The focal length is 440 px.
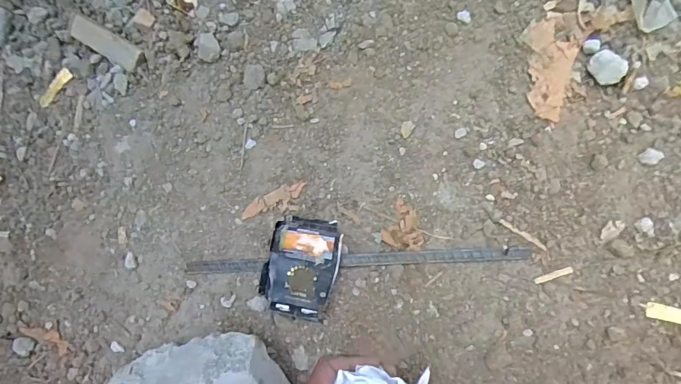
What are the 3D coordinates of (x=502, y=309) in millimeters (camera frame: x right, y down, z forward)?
(176, 128, 482)

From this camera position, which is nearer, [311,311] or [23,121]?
[311,311]

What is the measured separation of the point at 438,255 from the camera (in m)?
0.484

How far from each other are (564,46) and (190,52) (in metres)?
0.429

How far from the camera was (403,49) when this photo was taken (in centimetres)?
50.9

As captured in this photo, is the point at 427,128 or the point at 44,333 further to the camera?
the point at 44,333

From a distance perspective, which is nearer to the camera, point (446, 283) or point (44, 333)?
point (446, 283)

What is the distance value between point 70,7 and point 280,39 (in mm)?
273

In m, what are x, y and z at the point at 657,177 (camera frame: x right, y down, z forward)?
(0.334, -0.015, 0.476)

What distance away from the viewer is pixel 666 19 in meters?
0.469

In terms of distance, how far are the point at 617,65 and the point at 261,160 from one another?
400 mm

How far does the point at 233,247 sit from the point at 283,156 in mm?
122

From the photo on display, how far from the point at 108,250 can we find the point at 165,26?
11.12 inches

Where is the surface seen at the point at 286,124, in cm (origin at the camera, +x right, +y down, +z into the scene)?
(-6.3, -7.9, 51.6)

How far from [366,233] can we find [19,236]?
1.444 ft

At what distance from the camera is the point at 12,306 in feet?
1.845

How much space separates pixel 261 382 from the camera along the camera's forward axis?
434mm

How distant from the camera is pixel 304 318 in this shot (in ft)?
1.613

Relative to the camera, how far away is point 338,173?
508mm

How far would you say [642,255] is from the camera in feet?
1.547

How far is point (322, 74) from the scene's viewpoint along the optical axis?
511 millimetres
